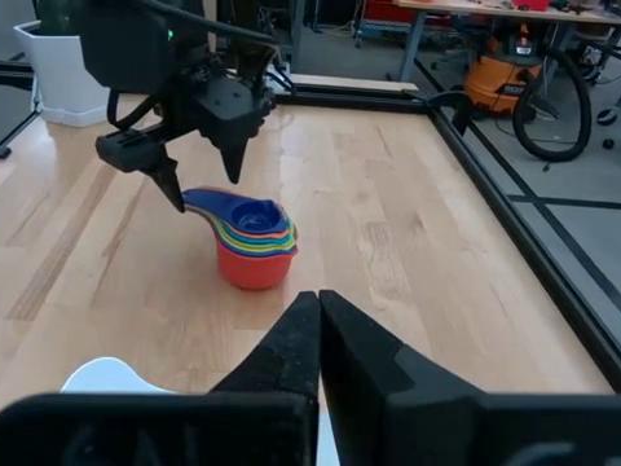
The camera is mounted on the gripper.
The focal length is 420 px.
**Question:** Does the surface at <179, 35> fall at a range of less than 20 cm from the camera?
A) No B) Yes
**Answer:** A)

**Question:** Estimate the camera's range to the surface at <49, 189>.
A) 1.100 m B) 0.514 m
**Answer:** B)

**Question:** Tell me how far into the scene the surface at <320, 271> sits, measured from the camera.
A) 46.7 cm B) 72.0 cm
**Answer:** A)

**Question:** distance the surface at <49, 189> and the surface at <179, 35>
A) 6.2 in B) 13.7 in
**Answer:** B)

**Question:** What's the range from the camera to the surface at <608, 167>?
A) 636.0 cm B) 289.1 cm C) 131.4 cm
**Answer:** B)

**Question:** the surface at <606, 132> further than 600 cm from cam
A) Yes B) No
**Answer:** B)

